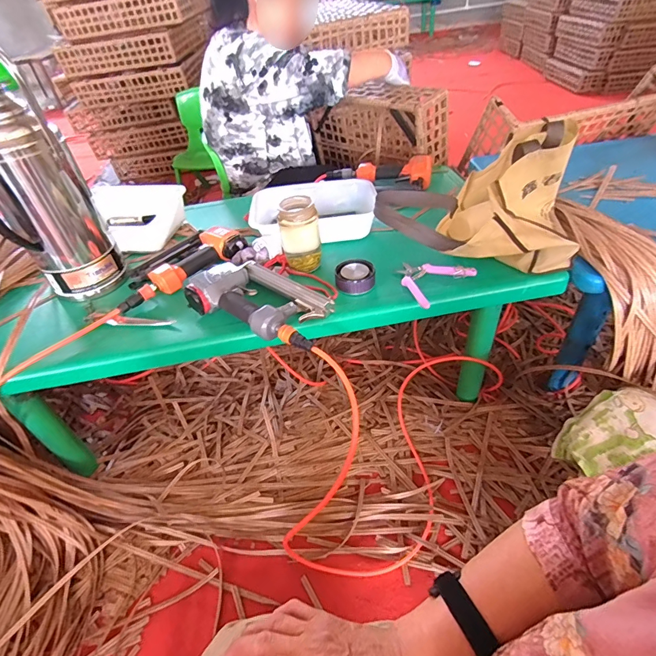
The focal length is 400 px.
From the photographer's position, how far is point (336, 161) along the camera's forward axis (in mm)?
1586

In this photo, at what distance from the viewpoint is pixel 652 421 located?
0.679m

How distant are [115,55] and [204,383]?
1905 mm

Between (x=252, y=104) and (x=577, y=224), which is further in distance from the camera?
(x=252, y=104)

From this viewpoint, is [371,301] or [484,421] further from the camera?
[484,421]

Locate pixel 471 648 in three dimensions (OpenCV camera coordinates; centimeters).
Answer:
(11.8, 26.4, 32.8)

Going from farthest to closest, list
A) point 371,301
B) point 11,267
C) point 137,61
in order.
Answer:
1. point 137,61
2. point 11,267
3. point 371,301

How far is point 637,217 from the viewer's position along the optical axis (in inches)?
32.91

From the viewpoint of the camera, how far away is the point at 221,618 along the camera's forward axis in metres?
0.760

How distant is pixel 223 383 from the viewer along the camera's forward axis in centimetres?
119.2

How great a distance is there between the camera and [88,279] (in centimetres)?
76.1

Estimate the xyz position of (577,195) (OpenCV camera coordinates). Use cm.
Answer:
(59.1, -31.4, 94.1)

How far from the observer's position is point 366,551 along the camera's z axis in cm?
83.7

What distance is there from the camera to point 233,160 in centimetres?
129.2

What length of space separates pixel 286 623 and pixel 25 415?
0.710 m

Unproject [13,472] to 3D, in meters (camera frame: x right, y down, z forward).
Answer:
(-0.605, 0.278, 0.764)

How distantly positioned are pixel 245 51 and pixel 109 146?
163.1 cm

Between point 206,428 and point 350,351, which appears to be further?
point 350,351

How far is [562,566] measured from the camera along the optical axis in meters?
0.327

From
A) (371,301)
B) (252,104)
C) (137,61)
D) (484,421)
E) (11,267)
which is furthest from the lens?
(137,61)

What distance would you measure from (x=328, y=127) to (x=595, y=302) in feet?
3.717

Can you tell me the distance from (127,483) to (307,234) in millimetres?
710

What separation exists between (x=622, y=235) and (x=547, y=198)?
15.1 cm
